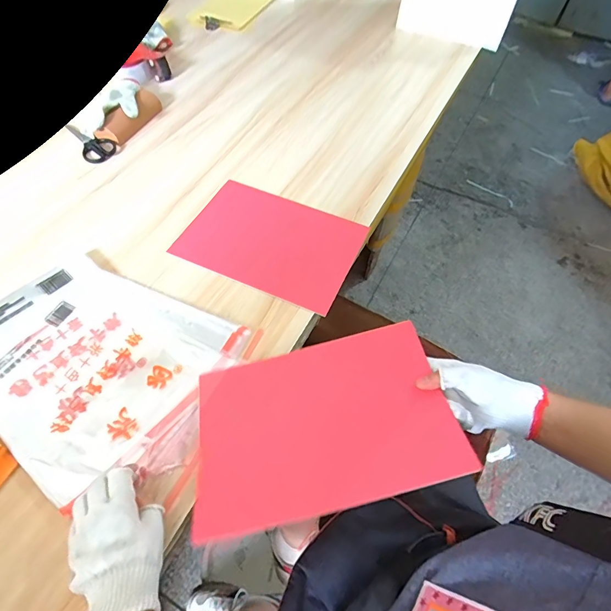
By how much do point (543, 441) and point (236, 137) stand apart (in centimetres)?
80.1

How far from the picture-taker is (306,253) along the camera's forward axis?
0.691 meters

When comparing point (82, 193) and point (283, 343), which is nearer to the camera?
point (283, 343)

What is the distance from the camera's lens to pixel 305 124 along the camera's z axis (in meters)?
0.889

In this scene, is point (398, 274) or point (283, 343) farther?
point (398, 274)

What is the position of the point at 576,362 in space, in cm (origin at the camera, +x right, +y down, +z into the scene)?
(102.3, 21.5, 148.8)

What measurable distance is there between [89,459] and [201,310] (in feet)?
0.798

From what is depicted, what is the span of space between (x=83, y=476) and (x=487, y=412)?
469mm

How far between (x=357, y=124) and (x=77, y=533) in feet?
2.914

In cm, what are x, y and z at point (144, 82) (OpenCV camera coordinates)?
(-39.8, -55.2, 97.3)

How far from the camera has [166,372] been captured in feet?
1.773

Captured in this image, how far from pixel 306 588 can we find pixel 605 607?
1.146ft

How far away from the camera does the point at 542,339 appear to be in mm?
1541

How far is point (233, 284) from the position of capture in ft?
2.057

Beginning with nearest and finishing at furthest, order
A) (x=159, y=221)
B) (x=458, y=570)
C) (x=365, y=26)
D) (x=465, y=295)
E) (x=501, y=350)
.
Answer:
1. (x=458, y=570)
2. (x=159, y=221)
3. (x=365, y=26)
4. (x=501, y=350)
5. (x=465, y=295)

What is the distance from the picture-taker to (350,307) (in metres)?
1.049

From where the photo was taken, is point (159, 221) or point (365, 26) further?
point (365, 26)

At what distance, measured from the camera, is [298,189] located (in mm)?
825

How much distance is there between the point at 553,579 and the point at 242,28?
55.82 inches

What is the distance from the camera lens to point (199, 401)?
1.670 ft

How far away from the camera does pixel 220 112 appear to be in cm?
92.7

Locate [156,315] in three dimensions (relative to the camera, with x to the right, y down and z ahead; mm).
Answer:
(-224, 14, 593)

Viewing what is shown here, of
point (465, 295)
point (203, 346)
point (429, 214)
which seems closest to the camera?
point (203, 346)
